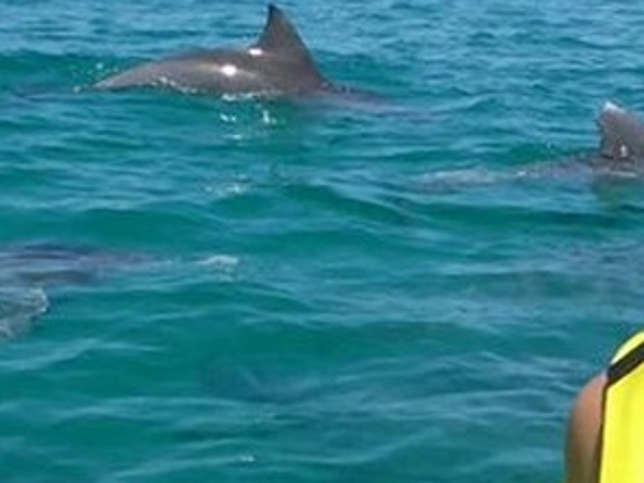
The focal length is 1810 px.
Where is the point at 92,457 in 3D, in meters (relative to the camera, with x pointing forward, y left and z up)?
(7.96, 1.02, -0.96)

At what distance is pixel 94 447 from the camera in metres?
8.12

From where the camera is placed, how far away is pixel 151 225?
13.3 m

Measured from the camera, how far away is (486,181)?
50.1 ft

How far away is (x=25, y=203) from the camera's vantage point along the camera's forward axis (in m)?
13.9

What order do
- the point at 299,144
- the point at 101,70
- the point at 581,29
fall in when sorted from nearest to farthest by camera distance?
the point at 299,144, the point at 101,70, the point at 581,29

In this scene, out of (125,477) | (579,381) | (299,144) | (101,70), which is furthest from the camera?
(101,70)

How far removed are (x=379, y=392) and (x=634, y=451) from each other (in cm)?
609

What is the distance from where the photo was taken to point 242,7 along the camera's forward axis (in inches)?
1443

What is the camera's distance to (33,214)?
13.5 meters

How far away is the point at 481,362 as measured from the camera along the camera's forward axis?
950 centimetres

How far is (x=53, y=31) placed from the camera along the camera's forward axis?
28.8m

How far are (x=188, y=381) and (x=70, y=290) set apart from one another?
197 centimetres

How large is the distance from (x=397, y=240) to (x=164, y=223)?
5.83 feet

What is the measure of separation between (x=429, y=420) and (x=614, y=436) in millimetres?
5528

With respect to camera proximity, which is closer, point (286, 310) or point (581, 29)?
point (286, 310)

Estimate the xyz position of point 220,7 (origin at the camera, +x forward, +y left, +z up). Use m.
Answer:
(36.47, 2.05, 4.73)

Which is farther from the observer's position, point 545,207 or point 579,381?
point 545,207

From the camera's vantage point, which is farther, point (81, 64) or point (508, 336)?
point (81, 64)

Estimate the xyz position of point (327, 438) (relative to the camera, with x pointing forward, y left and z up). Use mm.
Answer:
(8203, -23, -892)

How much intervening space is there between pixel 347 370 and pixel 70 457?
1.87 metres

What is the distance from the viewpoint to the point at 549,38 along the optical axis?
30.8 m

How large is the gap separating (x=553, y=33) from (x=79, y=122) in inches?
608
